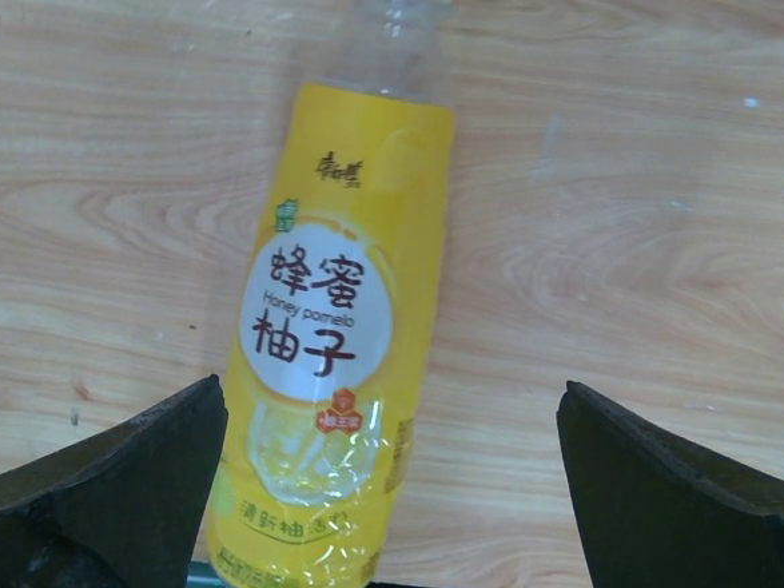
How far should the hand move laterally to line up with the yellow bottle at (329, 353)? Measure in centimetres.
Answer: left 1.8 cm
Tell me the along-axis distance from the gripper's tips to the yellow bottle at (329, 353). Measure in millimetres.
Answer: 20 mm
